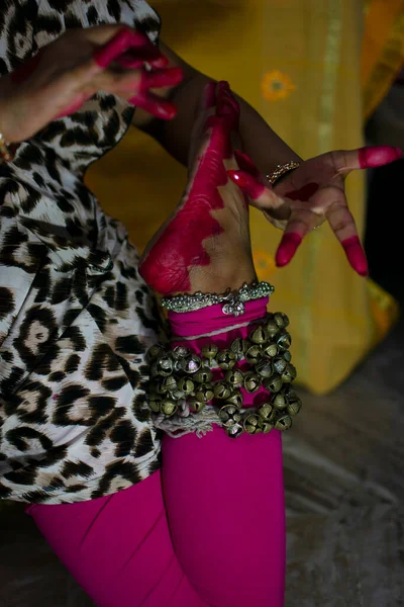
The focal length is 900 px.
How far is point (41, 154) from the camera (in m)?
0.815
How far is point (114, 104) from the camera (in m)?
0.851
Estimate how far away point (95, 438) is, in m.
0.773
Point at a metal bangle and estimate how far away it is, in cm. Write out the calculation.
Position in the image: (214, 298)
Edges: (163, 306), (273, 291)
Apparent span = sqrt((273 - 163)^2 + (306 - 291)^2) = 111 px
Real span ≈ 9.5 cm
Depth = focal length * real span / apparent span = 900 * 9.5 / 111 = 77.0 cm
